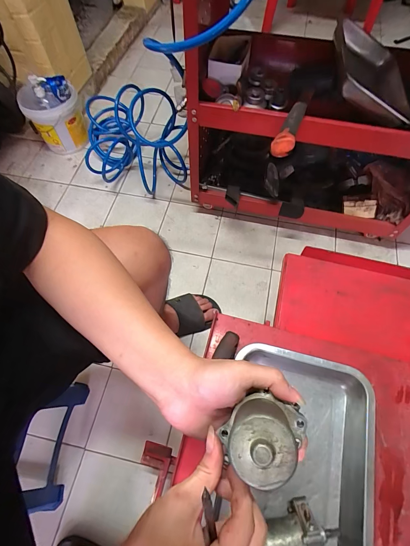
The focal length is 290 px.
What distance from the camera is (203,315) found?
32.77 inches

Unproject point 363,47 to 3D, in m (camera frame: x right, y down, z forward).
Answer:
(0.424, -0.606, 0.776)

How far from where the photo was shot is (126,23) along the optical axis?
1.38 m

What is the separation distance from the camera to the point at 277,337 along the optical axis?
20.08 inches

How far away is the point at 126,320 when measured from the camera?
0.948ft

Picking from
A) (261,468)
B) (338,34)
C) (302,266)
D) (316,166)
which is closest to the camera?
(261,468)

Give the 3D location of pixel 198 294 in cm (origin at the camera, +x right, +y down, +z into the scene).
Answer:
(-2.0, 6.5, 88.8)

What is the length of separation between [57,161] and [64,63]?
0.35m

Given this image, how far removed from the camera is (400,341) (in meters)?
0.51

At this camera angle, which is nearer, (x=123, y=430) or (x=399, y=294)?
(x=399, y=294)

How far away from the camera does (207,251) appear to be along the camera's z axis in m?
0.97

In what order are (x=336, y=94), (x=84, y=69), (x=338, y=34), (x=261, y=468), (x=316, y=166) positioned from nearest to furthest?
(x=261, y=468), (x=336, y=94), (x=338, y=34), (x=316, y=166), (x=84, y=69)

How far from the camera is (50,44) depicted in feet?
3.40

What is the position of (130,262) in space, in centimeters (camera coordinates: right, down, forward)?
(-9.8, -1.3, 37.8)

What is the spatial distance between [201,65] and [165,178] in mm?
450

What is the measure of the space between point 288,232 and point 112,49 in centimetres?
119.1

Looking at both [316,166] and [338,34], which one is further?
[316,166]

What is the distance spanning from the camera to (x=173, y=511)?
226 mm

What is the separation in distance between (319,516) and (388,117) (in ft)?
2.50

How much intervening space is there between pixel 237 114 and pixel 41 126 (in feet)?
2.49

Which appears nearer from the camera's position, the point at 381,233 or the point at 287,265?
the point at 287,265

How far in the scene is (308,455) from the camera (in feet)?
1.45

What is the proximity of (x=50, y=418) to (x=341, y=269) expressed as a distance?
790 millimetres
